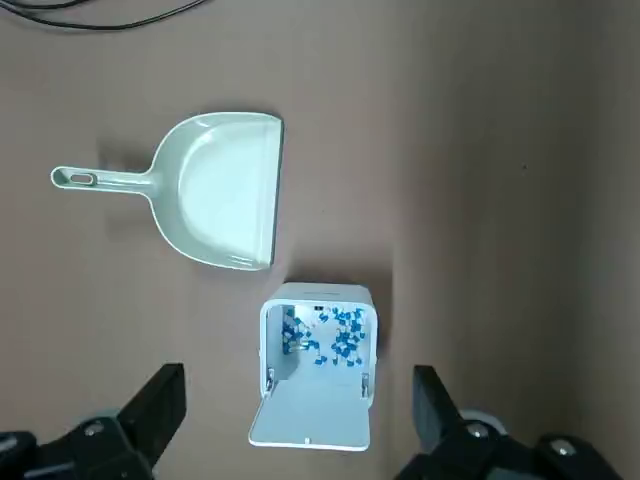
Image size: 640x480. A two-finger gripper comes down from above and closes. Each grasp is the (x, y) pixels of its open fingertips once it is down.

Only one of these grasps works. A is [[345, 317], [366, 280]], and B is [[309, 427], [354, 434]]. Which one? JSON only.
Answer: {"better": "A", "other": "too_narrow"}

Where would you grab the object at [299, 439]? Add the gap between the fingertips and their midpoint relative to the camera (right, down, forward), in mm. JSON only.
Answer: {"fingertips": [[308, 314], [310, 278]], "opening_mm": 48, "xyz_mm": [-17, 68, 516]}

